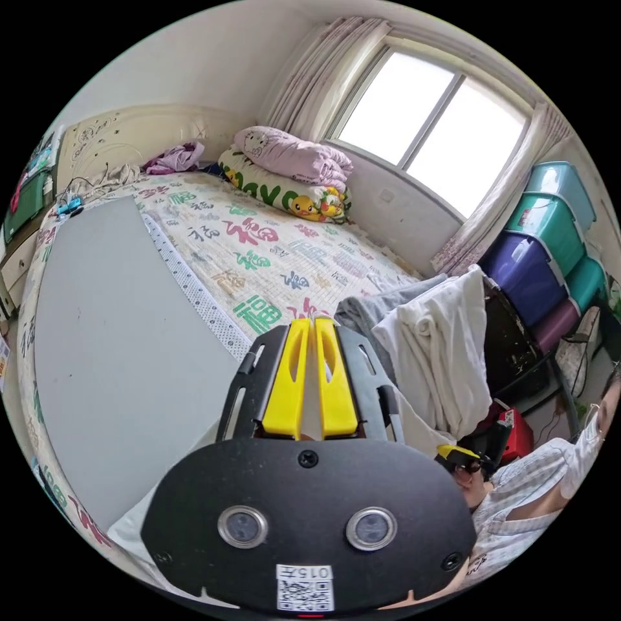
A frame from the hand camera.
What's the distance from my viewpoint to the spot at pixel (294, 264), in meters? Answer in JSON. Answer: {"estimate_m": 0.625}
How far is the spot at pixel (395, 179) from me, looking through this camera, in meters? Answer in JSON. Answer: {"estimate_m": 1.073}
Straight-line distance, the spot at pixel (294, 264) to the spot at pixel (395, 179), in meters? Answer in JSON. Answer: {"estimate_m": 1.198}
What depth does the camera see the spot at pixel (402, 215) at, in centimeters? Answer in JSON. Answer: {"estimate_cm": 119.3}
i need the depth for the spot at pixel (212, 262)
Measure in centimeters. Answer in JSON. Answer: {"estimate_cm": 47.0}
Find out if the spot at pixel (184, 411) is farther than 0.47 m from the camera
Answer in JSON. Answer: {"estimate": false}
